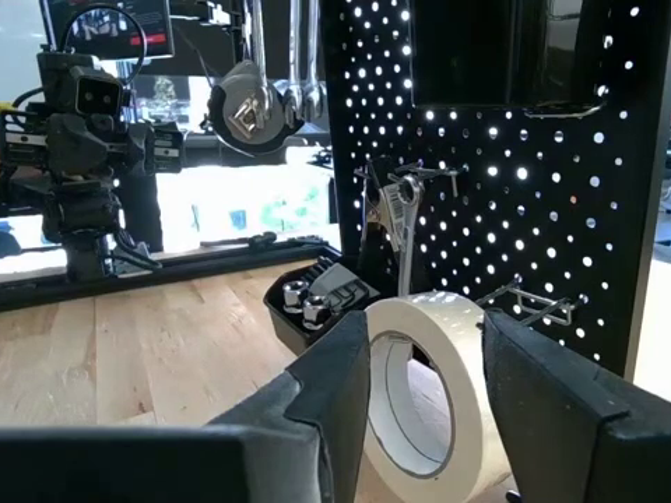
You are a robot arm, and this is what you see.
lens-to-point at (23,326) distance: 58.4 cm
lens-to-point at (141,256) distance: 75.4 cm
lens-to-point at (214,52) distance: 141.8 cm
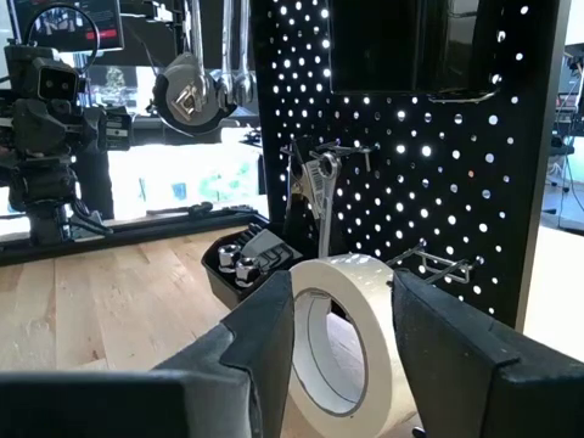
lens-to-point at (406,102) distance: 30.8 cm
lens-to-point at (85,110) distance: 53.8 cm
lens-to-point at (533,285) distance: 53.8 cm
